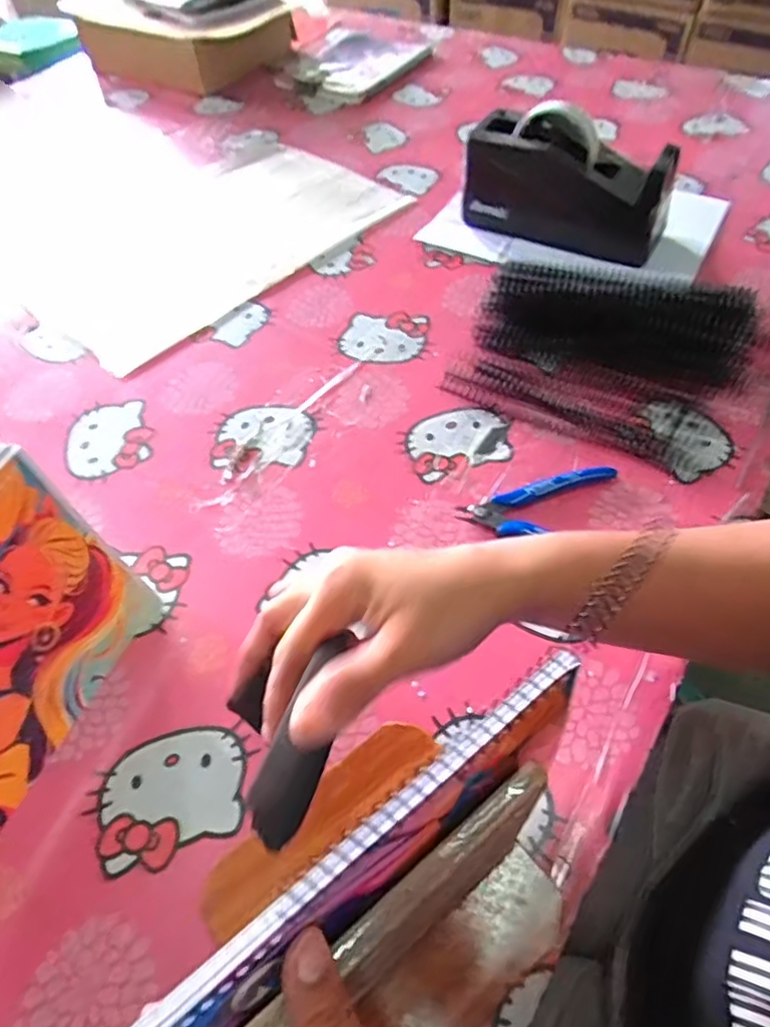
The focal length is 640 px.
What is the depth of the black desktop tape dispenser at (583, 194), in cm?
65.2
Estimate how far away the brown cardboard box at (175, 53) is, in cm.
101.7
